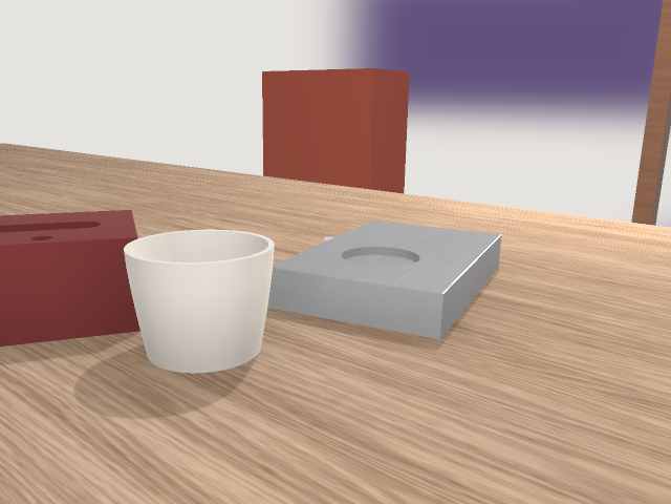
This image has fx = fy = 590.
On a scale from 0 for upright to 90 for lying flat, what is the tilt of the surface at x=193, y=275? approximately 4°
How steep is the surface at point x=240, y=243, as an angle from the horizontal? approximately 86°
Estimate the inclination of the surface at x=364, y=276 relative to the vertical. approximately 88°
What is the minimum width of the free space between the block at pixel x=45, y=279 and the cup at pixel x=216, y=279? approximately 0.008 metres
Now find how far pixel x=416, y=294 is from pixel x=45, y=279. approximately 0.172 metres
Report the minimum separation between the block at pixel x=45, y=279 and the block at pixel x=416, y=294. approximately 0.066 metres
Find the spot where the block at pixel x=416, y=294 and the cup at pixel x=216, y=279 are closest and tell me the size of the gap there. approximately 0.032 metres
